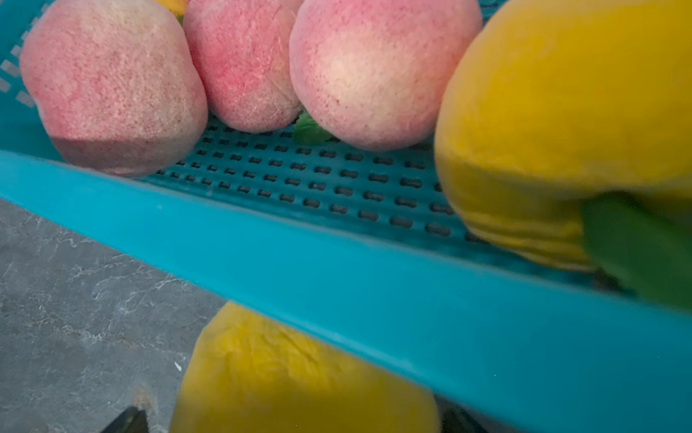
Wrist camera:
### distance from camera to pixel (148, 190) in cm? Answer in JSON.
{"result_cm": 6.2}

### Is pixel (84, 48) farther from the camera than pixel (360, 196)? Answer in JSON.
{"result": false}

### What distance separates pixel (193, 120) from the camera in cm? Answer in JSON.
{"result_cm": 14.4}

### Depth to pixel (603, 342), please. I need it in cm. Answer in JSON.
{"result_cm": 3.5}

### Compare the depth of pixel (582, 40) and pixel (156, 307). Which is farther? Answer in JSON.
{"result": "pixel (156, 307)"}

### how far between pixel (603, 342) and pixel (148, 190)
I need it in cm. Answer in JSON.
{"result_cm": 6.9}

### Calculate the distance from pixel (582, 40) to pixel (360, 196). I need it in cm. Answer in JSON.
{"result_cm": 10.2}

